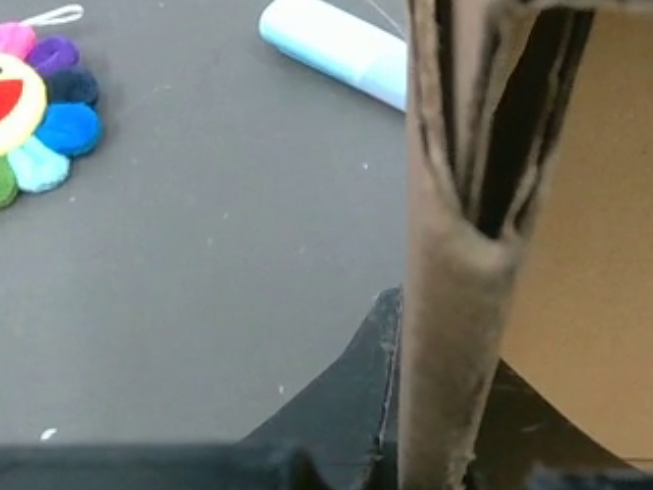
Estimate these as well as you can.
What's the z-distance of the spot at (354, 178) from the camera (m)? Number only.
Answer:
0.263
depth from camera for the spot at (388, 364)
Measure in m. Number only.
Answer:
0.104
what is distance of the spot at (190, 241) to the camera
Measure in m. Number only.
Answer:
0.256
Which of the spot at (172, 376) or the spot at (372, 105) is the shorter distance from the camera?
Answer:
spot at (172, 376)
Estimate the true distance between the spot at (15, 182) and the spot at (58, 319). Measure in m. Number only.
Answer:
0.050
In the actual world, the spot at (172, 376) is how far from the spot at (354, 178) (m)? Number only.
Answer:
0.084
